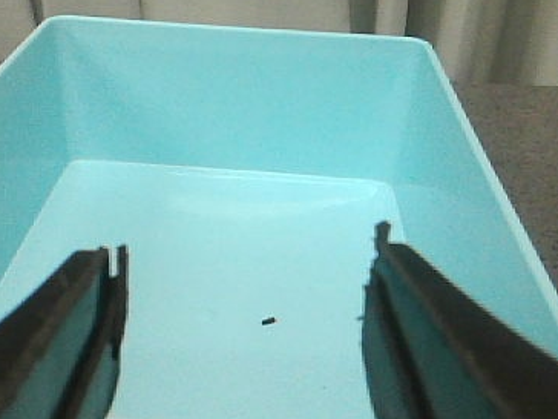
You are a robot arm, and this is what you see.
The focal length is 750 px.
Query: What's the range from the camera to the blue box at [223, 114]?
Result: approximately 478 mm
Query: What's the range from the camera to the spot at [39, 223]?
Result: approximately 436 mm
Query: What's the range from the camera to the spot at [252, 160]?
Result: approximately 496 mm
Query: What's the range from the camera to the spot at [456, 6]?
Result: approximately 660 mm
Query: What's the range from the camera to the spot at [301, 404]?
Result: approximately 339 mm
